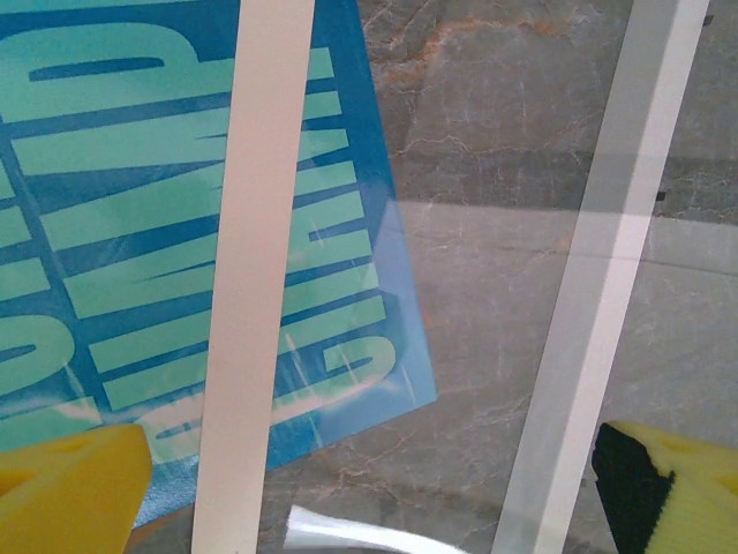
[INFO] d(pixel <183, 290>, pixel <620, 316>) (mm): 223
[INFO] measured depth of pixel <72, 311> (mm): 145
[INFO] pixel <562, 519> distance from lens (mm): 250
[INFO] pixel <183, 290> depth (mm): 157
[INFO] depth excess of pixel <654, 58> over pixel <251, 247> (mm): 66
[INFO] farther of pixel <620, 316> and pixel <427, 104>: pixel <620, 316>
